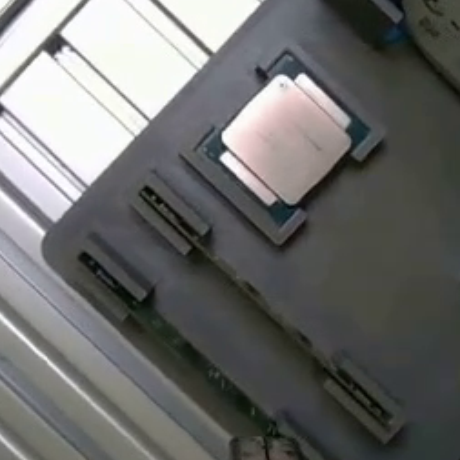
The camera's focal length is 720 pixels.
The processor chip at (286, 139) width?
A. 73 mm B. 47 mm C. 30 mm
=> B. 47 mm
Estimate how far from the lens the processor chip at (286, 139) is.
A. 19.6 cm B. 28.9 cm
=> B. 28.9 cm
